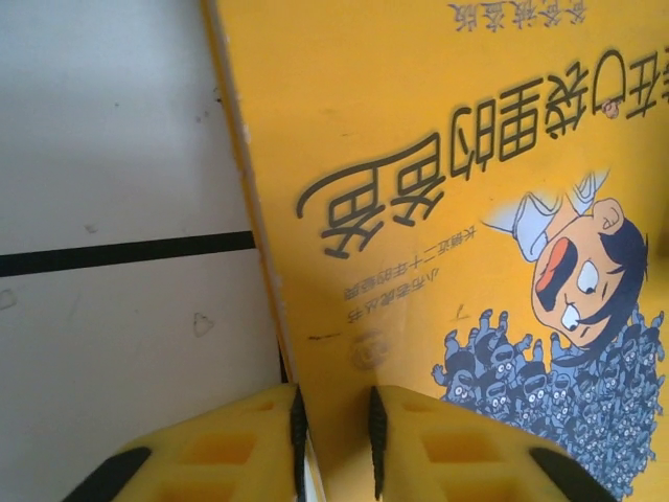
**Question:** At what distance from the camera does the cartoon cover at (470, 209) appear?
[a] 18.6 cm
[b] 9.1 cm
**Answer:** b

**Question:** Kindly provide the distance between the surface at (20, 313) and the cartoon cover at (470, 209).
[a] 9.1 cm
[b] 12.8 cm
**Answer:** a

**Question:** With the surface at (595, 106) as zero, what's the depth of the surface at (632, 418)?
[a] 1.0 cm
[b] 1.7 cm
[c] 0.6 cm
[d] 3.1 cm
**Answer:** d

